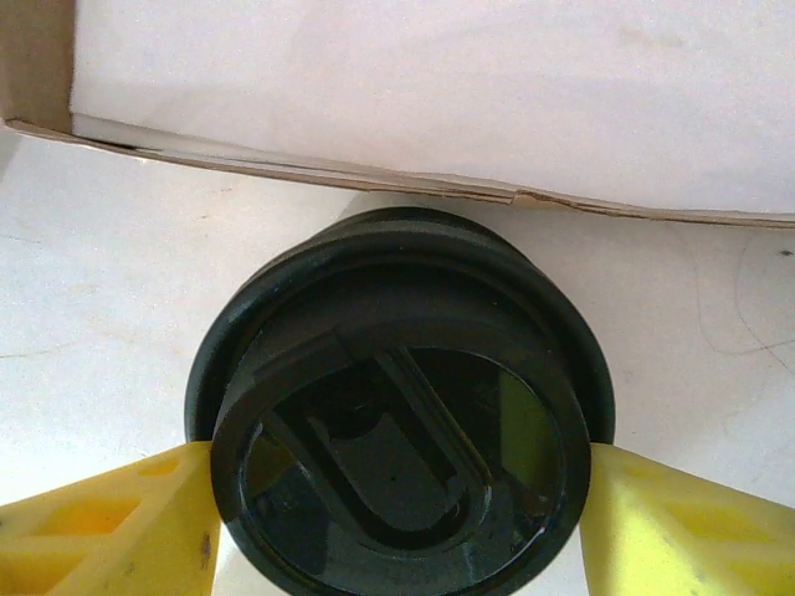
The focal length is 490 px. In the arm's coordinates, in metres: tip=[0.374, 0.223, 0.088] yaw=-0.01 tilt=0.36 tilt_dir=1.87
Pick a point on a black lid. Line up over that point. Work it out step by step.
Black lid: pixel (399, 422)
Spot straight below the gripper: (402, 472)
Gap right in the picture ≈ 0.000 m
Gap up in the picture ≈ 0.011 m
Picture right, in the arm's axes = (cos(yaw), sin(yaw)) = (cos(-0.01), sin(-0.01)) = (1.000, -0.010)
Picture up, in the arm's axes = (-sin(yaw), cos(yaw)) = (0.010, 1.000)
Move = gap right × picture right + gap up × picture up = 0.000 × (1.000, -0.010) + 0.011 × (0.010, 1.000) = (0.000, 0.011) m
Target = tip + move = (0.374, 0.223) + (0.000, 0.011) = (0.374, 0.234) m
Length of the move = √(0.000² + 0.011²) = 0.011 m
Lined up before moving (within 0.02 m)? 0.011 < 0.02, so yes
